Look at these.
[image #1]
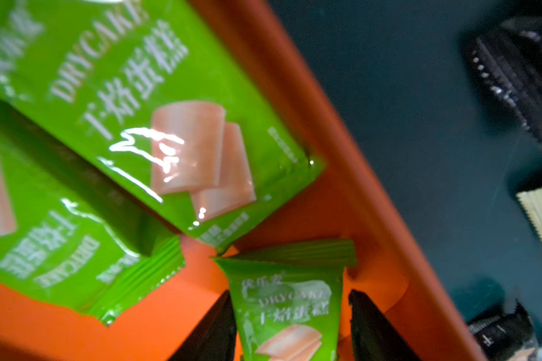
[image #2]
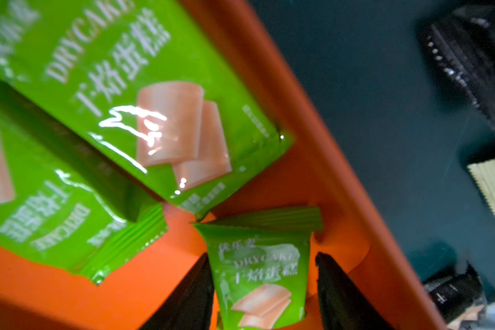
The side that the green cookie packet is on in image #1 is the left.
